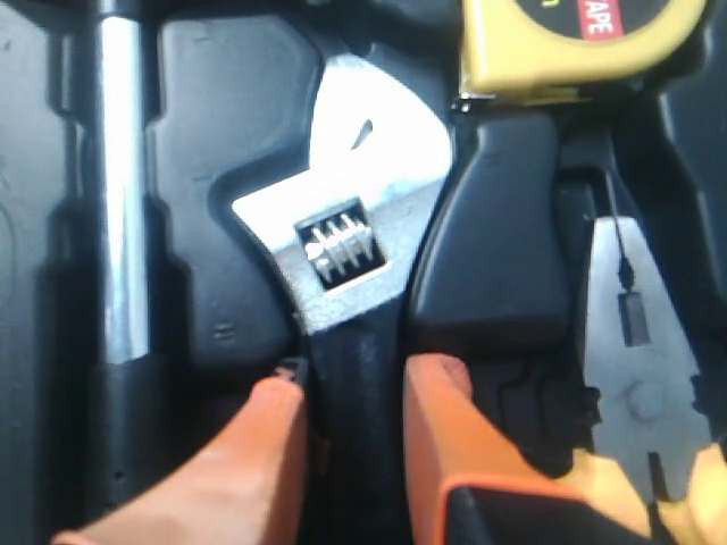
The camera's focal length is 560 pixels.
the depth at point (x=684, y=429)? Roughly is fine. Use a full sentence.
The distance from the camera to point (x=684, y=429) is 0.12 metres.
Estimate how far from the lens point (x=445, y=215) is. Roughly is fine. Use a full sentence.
The depth at point (x=445, y=215) is 0.12 metres.
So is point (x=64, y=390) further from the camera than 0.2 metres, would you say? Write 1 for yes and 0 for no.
0
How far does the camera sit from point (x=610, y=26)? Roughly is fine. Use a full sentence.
The range from the camera to point (x=610, y=26) is 0.13 metres.
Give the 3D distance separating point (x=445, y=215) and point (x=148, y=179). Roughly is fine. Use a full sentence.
Going straight from point (x=445, y=215) to point (x=148, y=179) covers 0.07 metres.
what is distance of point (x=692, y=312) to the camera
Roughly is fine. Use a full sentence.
Point (x=692, y=312) has a depth from the camera of 0.13 metres.
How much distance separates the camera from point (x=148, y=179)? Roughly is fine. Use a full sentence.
The image puts point (x=148, y=179) at a depth of 0.13 metres.
